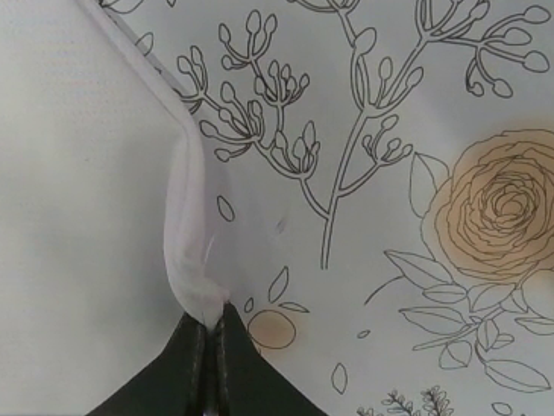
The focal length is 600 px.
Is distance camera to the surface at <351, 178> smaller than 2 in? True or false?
False.
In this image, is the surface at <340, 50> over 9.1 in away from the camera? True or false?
False.
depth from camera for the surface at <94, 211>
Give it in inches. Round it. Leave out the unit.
5
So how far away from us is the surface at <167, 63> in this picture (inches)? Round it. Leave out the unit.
5
